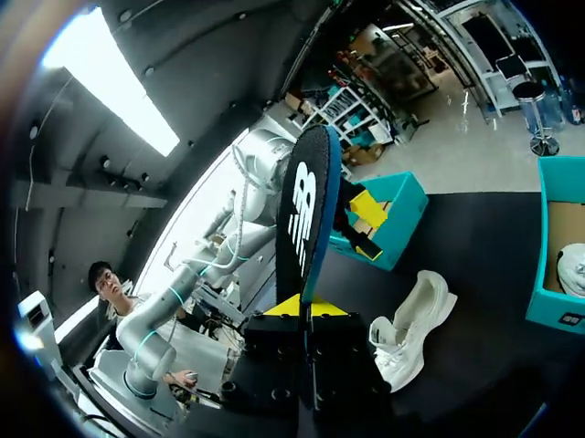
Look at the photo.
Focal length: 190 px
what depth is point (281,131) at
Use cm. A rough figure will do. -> It's about 476 cm away.
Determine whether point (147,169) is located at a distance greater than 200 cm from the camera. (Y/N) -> Y.
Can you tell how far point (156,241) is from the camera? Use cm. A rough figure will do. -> It's about 387 cm away.
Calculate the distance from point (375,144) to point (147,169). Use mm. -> Estimated: 4650 mm.
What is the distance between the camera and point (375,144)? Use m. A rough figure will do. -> Around 3.39 m.
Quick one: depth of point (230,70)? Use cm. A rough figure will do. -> I'd say 269 cm.
